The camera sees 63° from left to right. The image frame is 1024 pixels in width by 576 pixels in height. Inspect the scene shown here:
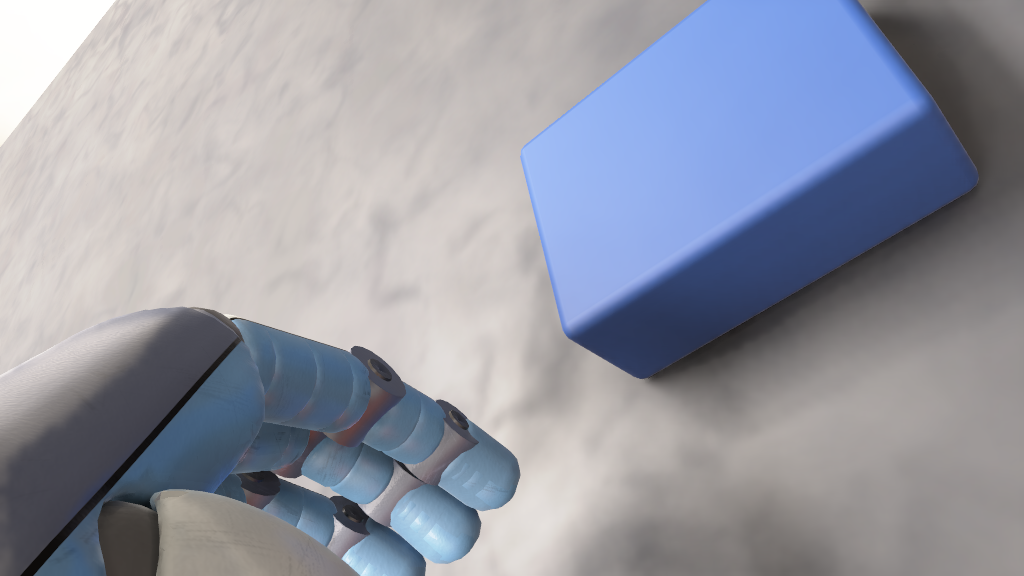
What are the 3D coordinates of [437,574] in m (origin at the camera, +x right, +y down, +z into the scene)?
(-0.019, 0.071, 0.209)

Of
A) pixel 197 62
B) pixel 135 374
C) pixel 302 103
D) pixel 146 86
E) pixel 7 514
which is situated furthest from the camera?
pixel 146 86

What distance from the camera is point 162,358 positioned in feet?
0.319

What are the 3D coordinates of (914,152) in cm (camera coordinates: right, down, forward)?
(7.0, -2.3, 14.5)

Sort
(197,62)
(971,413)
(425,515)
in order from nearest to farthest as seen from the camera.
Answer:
(971,413) → (425,515) → (197,62)

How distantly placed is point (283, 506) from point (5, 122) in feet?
12.816

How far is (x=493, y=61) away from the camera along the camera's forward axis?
290mm

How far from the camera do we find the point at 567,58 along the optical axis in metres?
0.261

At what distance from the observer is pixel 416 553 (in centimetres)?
17.1

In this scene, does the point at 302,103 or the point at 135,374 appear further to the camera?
the point at 302,103

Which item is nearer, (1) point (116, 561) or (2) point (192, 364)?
(1) point (116, 561)

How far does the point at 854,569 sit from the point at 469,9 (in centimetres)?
24.3

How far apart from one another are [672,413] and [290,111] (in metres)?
0.275

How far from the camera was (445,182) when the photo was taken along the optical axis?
10.98 inches

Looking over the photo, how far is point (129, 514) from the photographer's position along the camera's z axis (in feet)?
0.250

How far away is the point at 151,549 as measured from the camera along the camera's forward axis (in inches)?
2.91

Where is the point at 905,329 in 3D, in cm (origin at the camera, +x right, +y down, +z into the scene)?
(7.3, 0.8, 15.5)

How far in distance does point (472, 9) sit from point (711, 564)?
0.226m

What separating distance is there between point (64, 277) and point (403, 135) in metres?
0.329

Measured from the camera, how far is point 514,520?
199 mm

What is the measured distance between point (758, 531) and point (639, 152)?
3.13 inches

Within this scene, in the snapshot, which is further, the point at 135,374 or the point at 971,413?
the point at 971,413

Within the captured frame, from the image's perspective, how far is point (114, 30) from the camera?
73.0cm
